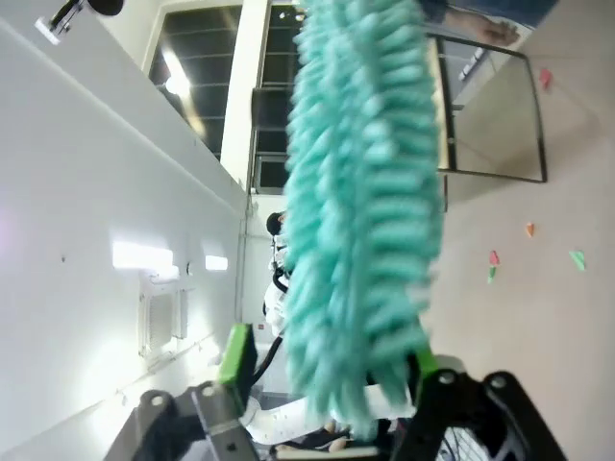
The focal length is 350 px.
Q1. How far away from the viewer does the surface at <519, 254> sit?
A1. 469 mm

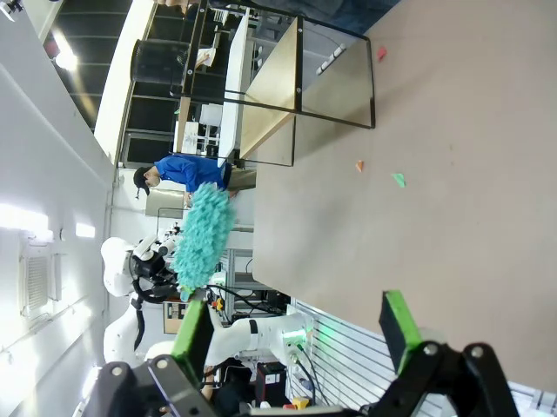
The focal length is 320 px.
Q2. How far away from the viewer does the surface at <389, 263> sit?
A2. 481 mm

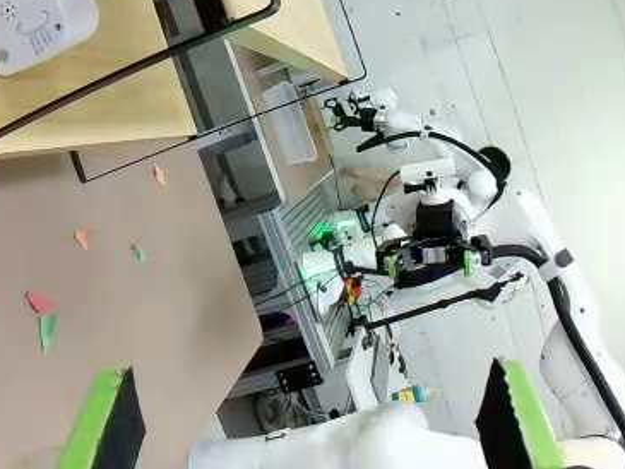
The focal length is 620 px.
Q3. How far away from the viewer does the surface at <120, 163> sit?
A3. 816 mm

